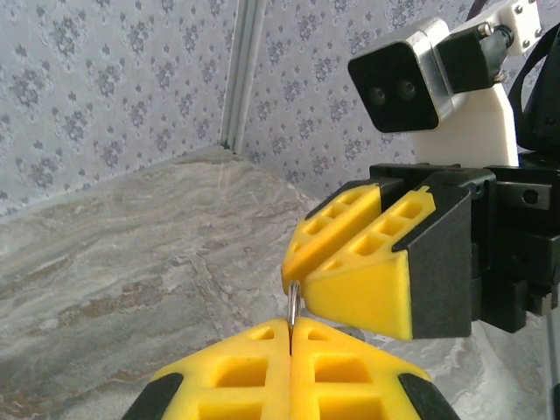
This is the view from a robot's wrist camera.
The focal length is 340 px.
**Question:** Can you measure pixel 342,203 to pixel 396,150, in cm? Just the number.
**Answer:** 55.8

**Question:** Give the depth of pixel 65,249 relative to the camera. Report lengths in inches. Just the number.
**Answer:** 17.9

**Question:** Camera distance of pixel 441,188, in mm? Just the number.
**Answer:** 138

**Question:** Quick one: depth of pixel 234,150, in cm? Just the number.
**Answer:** 88.0

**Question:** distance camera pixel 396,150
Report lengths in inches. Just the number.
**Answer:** 26.5

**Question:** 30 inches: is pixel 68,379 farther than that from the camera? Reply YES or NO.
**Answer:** NO

